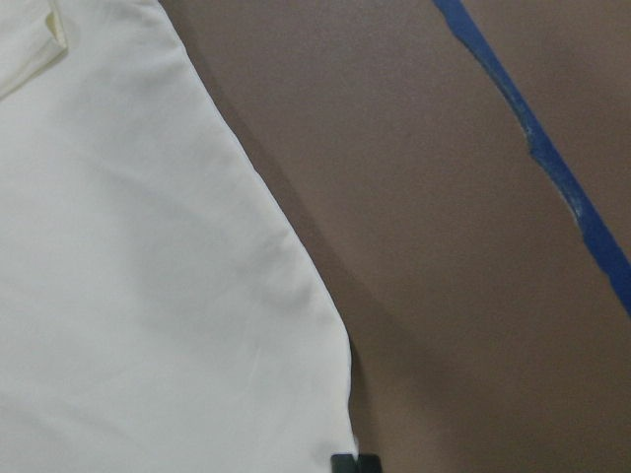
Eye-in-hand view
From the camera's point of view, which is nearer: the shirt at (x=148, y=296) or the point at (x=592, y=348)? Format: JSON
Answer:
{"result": "point at (x=592, y=348)"}
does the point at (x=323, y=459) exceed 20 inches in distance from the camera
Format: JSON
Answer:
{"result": false}
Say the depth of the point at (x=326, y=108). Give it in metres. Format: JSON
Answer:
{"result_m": 0.220}
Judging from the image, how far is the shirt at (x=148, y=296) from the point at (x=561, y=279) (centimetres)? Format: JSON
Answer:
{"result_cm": 19.2}
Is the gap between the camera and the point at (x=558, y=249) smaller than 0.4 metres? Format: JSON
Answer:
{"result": true}
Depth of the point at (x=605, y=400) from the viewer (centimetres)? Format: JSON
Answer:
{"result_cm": 17.5}
